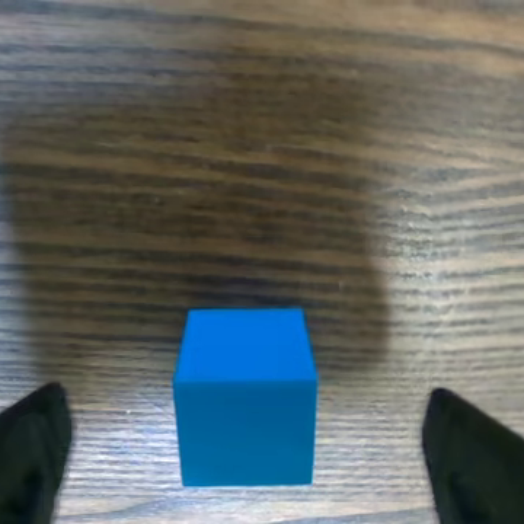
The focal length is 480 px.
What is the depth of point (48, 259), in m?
0.102
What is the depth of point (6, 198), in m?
0.097
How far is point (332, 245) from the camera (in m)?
0.101
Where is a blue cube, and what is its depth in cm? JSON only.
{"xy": [243, 373], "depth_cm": 8.5}
